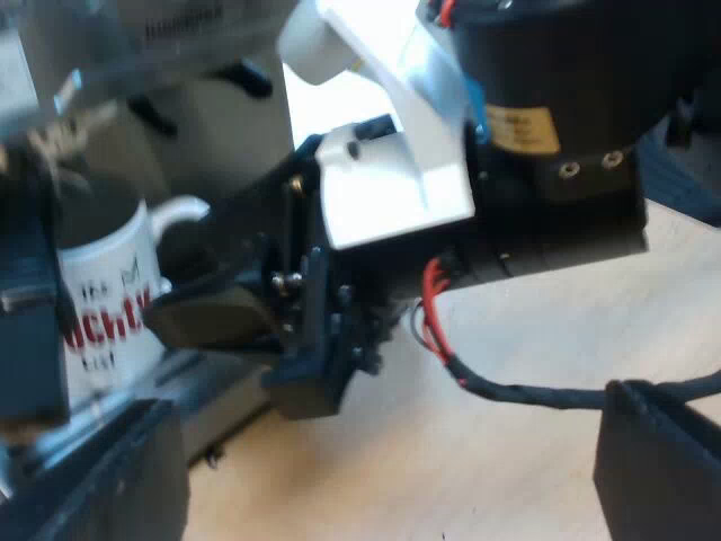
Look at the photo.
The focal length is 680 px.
- Is distance camera to the mug at pixel column 107, row 304 smaller than 20 cm?
= No
- which of the spot at pixel column 693, row 441 and the spot at pixel column 664, row 35 does the camera see from farther away
= spot at pixel column 664, row 35
- Less than 20 cm from the camera: is that where the spot at pixel column 210, row 510 is?
= No
- Give me the range from the camera to the spot at pixel column 119, row 507. Report lengths in centimeters.
= 9.2
- From this vantage point, how far off is the spot at pixel column 491, row 517? Report lengths in centimeters.
= 40.3
- Find the depth of the spot at pixel column 403, row 519. Report lengths in centimeters.
= 39.9
- What's the depth to the spot at pixel column 433, row 262? Report lengths in centimeters.
= 23.3
